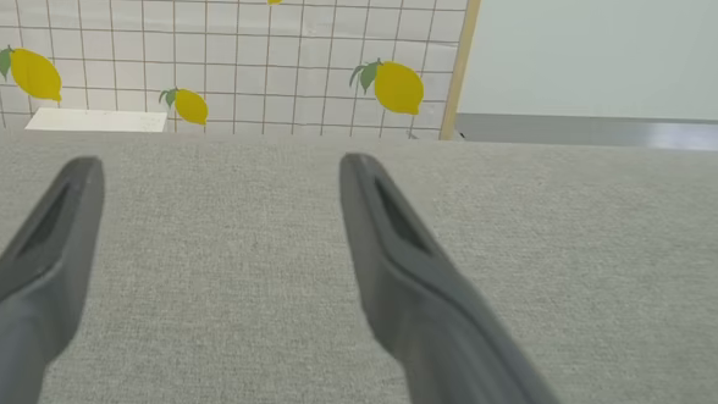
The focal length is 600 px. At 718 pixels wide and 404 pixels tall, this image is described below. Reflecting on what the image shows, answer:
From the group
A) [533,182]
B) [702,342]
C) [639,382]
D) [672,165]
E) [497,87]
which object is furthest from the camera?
[497,87]

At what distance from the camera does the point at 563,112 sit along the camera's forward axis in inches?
50.02

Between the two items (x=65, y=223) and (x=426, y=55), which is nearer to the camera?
(x=65, y=223)

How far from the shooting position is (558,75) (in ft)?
4.01

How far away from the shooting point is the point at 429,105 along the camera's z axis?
1.01 m

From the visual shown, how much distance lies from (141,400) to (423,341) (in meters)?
0.19

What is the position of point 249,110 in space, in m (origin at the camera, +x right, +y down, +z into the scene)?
(-0.175, -0.150, 0.959)

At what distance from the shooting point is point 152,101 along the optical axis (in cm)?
91.6

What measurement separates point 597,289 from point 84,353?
255mm

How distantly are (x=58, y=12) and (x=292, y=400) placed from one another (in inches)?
30.96

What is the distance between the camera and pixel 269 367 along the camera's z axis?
0.26 metres

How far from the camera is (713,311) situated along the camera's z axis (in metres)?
0.35

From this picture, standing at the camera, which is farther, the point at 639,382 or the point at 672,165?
the point at 672,165

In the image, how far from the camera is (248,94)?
94.3cm

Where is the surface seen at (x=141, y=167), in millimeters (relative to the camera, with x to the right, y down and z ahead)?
(-144, -22, 381)

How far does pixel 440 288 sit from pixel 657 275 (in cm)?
31.9

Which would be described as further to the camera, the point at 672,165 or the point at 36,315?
the point at 672,165

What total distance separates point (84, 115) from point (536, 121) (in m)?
0.86

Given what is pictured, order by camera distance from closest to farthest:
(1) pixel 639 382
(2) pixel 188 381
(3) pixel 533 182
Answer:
(2) pixel 188 381, (1) pixel 639 382, (3) pixel 533 182

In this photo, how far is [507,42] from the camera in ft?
3.81

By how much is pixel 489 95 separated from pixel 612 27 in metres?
0.24

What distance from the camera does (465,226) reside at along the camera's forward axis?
0.38m

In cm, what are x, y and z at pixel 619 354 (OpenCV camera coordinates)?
(11.2, 6.6, 31.0)
